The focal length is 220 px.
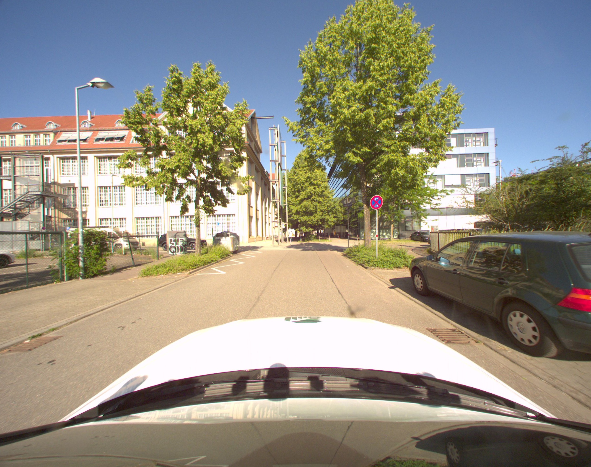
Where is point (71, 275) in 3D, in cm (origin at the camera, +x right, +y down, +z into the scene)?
(-834, 157, 810)

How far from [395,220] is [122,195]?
1747 inches

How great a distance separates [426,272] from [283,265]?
6474mm

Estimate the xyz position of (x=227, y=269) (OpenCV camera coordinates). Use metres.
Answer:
(-3.20, 1.65, 9.86)

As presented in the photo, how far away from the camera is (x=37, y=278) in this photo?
29.0 ft

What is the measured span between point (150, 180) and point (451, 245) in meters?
11.2

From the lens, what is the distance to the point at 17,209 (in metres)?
30.9

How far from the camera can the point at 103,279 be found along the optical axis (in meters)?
8.19

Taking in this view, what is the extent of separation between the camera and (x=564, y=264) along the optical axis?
2.86 meters

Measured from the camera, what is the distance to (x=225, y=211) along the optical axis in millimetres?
35446

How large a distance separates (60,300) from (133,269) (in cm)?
498

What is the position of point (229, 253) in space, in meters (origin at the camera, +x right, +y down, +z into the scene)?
(-4.62, 1.37, 14.48)

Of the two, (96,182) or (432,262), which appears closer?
(432,262)

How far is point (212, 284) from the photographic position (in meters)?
7.11

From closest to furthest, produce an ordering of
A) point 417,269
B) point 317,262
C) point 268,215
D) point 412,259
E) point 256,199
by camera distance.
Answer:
point 417,269 < point 412,259 < point 317,262 < point 256,199 < point 268,215

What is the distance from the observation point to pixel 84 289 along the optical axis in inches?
263

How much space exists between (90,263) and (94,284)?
5.46 ft

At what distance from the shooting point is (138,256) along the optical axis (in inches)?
665

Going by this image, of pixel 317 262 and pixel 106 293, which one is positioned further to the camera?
pixel 317 262

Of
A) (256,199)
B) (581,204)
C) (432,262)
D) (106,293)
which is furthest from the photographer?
(256,199)

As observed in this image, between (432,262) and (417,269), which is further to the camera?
(417,269)

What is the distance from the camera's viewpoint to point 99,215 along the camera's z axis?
36.1m

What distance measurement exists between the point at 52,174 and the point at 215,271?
46.4 m
